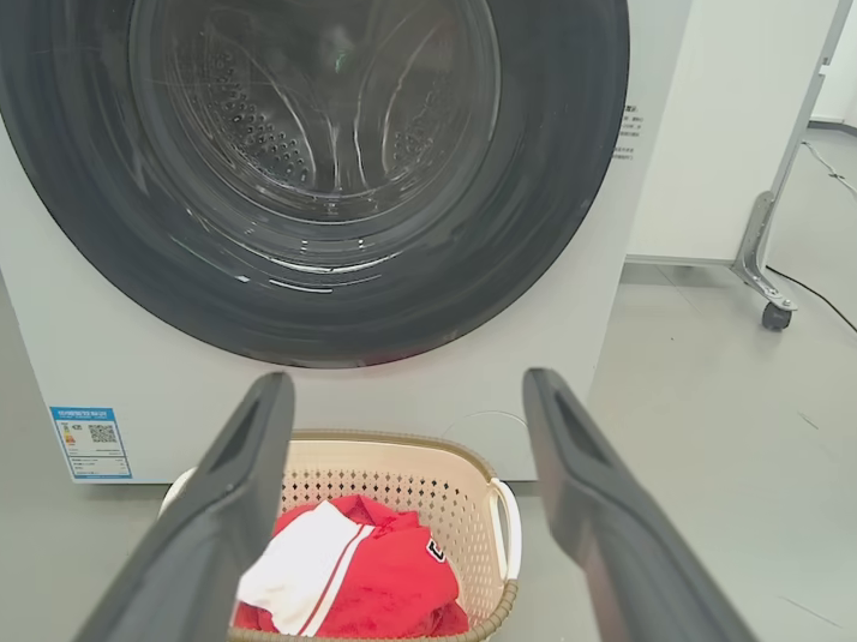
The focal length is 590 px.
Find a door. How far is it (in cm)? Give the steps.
Location: (564, 106)
Opposite edges: (3, 116), (621, 116)
Apparent size = 621 − 3 = 618 px
Actual size ≈ 48.2 cm
Depth = focal length × actual size / apparent size = 590 × 48.2 / 618 = 46.0 cm
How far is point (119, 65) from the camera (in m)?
0.462
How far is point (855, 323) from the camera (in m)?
1.194
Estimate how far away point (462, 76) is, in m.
0.499
